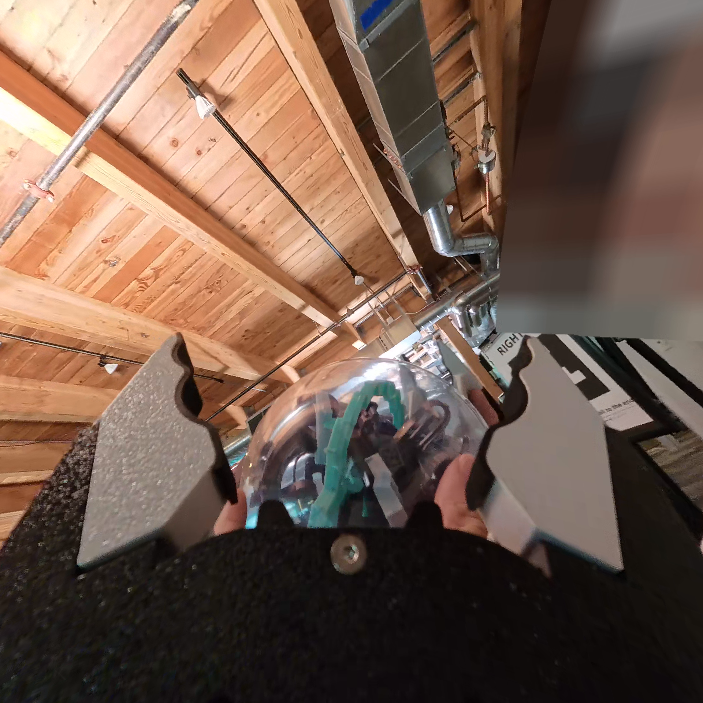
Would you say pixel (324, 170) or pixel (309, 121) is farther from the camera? pixel (324, 170)
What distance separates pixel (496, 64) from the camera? ~2.13 meters
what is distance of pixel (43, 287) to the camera ~2.24 meters
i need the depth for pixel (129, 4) ~1.46 meters
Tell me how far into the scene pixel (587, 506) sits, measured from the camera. ~0.06 meters
